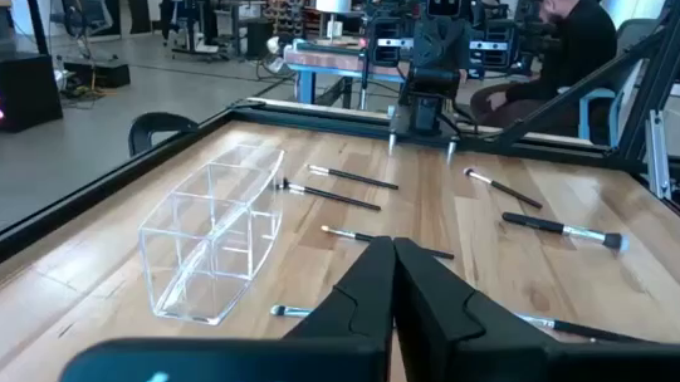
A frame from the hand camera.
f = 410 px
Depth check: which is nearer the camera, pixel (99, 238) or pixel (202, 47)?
Pixel (99, 238)
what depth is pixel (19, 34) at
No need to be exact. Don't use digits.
Three hundred thirty-three centimetres
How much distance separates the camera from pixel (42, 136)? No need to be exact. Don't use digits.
Two hundred eighty-four centimetres
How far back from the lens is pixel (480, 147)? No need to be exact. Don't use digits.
Seventy-two centimetres
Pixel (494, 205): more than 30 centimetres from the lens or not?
Yes
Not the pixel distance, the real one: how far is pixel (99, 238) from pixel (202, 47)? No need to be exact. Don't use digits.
Five hundred thirty-six centimetres
